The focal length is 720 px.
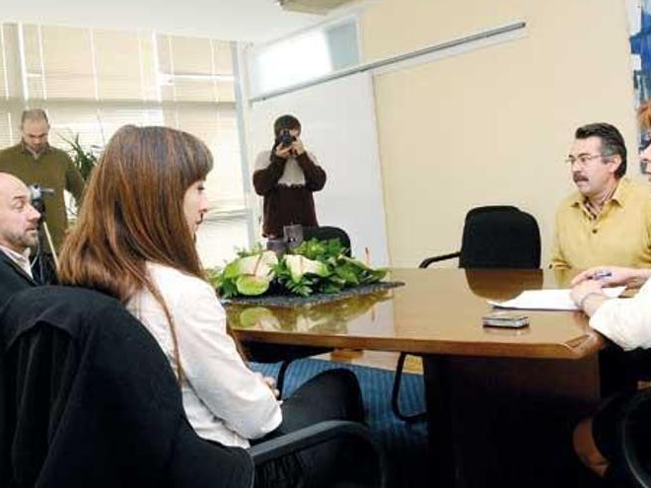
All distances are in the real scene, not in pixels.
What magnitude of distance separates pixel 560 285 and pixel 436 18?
127 inches

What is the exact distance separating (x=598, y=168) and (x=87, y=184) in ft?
6.71

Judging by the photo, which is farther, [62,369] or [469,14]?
[469,14]

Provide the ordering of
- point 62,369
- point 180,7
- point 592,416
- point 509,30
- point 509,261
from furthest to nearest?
point 180,7 > point 509,30 > point 509,261 > point 592,416 > point 62,369

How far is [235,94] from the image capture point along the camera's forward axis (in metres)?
6.81

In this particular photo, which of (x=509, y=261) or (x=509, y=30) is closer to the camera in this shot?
(x=509, y=261)

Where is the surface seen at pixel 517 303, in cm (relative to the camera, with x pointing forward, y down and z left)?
(176, 15, -48)

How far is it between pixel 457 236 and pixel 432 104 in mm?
934

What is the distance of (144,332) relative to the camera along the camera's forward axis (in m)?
1.11

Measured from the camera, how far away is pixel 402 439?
295 centimetres

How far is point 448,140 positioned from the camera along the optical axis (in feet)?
16.0

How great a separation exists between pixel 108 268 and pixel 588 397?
142 cm

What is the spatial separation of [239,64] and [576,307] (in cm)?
558

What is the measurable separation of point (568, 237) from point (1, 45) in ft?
15.7

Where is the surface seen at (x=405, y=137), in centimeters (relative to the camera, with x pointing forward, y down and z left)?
(520, -78, -59)

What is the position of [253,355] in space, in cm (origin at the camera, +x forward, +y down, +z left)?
(265, 41, 26)

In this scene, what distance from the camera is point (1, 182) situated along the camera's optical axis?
264 cm

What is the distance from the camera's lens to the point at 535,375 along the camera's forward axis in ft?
6.78

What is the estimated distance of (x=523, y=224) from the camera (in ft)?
11.0

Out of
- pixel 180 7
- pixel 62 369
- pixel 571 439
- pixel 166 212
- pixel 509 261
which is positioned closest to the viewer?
pixel 62 369

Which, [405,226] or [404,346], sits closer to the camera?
[404,346]

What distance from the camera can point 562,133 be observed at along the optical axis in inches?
165

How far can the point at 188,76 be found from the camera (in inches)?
259
